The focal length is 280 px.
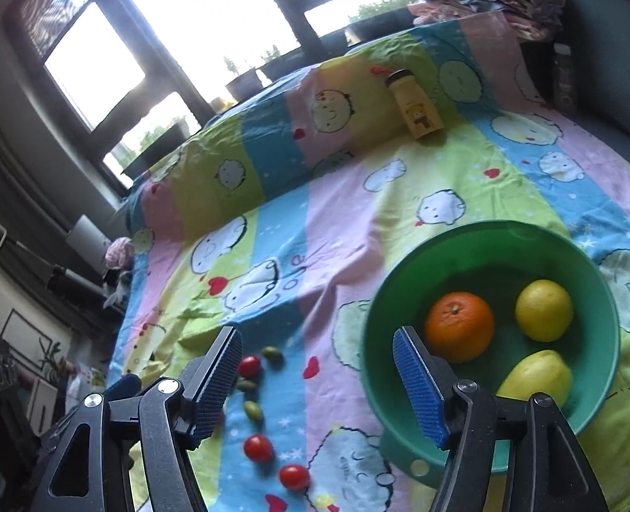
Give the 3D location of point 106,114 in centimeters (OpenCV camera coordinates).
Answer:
(-107.3, -72.4, 100.3)

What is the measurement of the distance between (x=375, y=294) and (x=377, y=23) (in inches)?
54.54

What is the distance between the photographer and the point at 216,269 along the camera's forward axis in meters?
0.502

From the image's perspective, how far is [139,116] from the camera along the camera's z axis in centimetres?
103.7

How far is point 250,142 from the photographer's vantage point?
58.7 cm

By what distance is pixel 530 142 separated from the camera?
35.1 centimetres

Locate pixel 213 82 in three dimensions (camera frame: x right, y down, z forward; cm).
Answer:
(-49.9, -84.5, 111.8)

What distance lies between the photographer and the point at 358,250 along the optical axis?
1.139 feet

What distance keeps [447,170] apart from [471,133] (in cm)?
13.8

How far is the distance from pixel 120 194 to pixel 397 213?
1.506 metres

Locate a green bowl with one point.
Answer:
(602,283)

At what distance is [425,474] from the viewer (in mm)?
118

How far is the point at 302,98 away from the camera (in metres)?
0.538

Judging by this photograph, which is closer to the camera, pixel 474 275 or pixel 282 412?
pixel 474 275

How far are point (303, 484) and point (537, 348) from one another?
9.62 inches

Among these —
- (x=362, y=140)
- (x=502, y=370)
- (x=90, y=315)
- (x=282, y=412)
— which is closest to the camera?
(x=502, y=370)

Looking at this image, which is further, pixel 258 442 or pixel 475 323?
pixel 258 442

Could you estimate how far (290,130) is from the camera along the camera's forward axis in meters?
0.564
